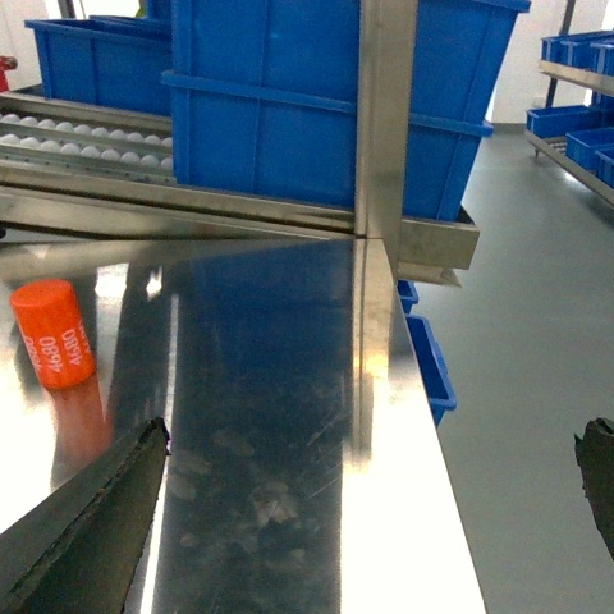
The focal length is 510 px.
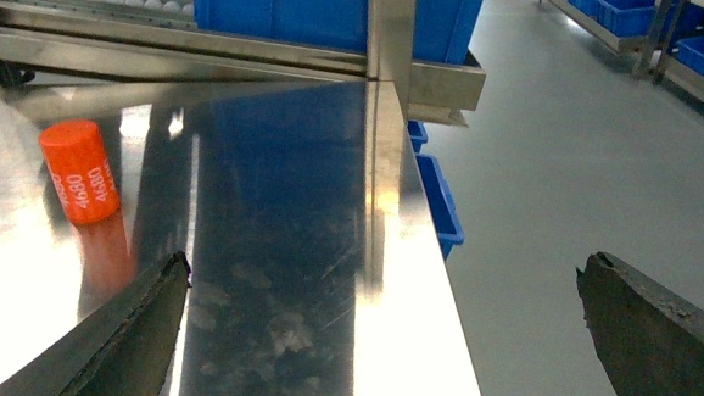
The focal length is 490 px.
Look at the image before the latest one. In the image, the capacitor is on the left.
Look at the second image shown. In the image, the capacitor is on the left.
